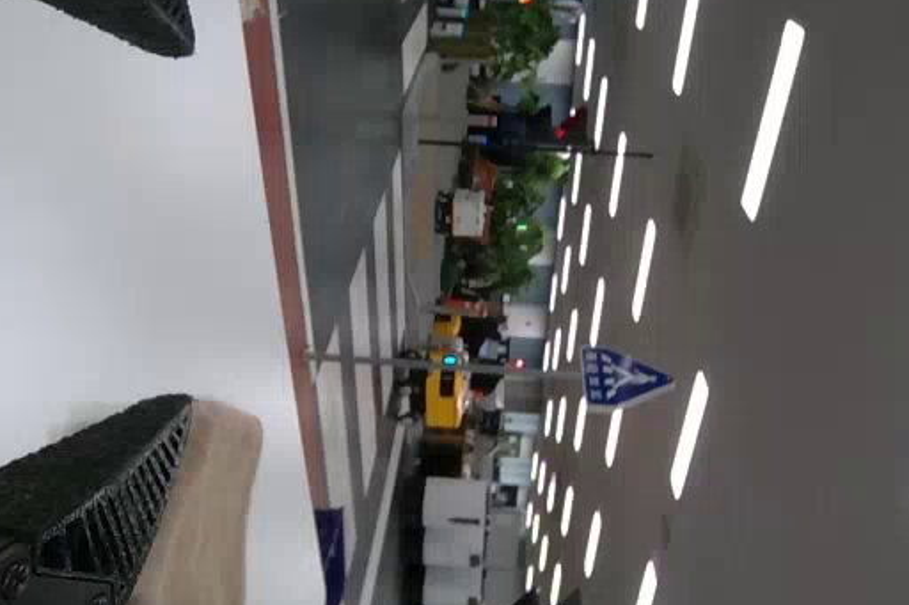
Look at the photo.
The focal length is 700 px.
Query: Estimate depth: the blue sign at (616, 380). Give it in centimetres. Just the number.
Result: 368.7
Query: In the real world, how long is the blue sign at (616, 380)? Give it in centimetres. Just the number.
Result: 48.5
